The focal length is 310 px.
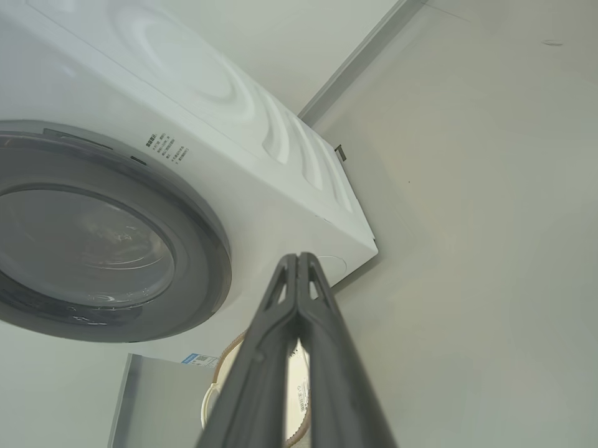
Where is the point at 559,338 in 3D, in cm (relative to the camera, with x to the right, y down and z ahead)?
(30.7, 13.5, 35.4)

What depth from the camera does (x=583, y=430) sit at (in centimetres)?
30.9

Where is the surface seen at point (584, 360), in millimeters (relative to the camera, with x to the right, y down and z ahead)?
(319, 153, 331)

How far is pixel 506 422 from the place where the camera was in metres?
0.36

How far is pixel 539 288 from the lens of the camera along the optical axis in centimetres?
37.9

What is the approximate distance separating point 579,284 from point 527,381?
0.13m

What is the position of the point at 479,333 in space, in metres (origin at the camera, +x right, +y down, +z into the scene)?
(0.244, 0.149, 0.413)

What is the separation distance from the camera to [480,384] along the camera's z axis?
397 mm

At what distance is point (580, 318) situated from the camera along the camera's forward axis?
0.34 metres

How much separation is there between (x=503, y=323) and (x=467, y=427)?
143 millimetres

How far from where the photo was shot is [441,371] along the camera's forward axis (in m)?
0.43

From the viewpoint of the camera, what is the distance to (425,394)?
0.44 metres

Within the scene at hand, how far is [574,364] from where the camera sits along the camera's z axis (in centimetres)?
33.7

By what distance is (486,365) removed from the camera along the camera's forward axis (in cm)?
39.8
